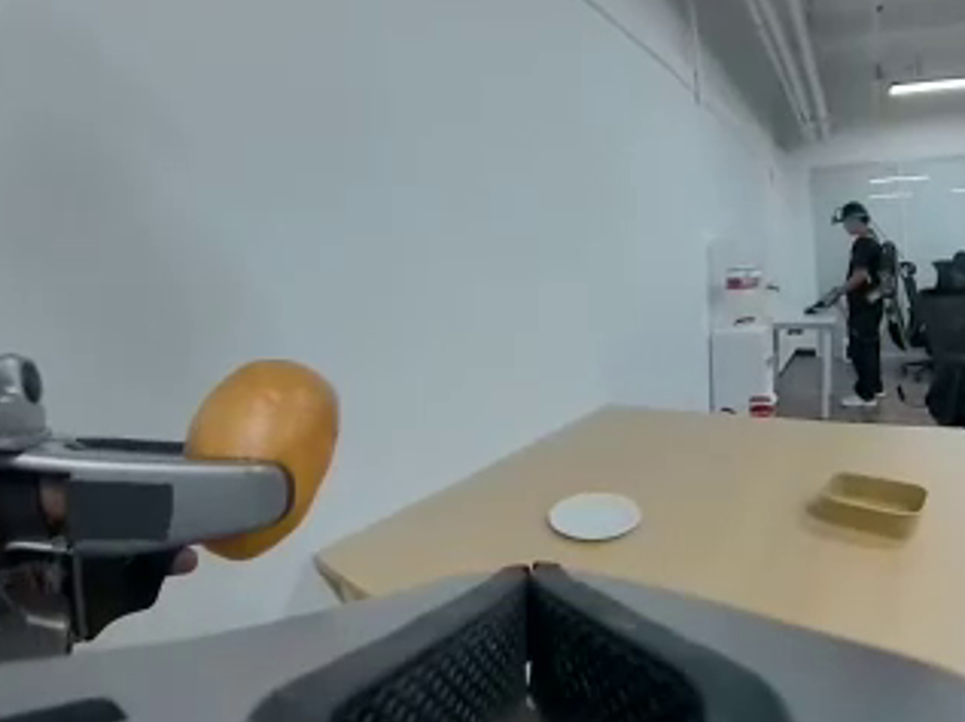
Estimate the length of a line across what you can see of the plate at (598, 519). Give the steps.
True span ≈ 15.1 cm
Edges: (549, 516), (640, 516)
Span in pixels = 640 - 549 = 91 px
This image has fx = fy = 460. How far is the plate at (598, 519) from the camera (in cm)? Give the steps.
Depth = focal length · true span / span in pixels = 460 · 15.1 / 91 = 76.3 cm
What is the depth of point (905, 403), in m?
3.08
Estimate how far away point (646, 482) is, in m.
0.85
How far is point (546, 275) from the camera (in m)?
1.18
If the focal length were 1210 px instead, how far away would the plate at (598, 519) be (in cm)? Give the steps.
Depth = focal length · true span / span in pixels = 1210 · 15.1 / 91 = 200.8 cm
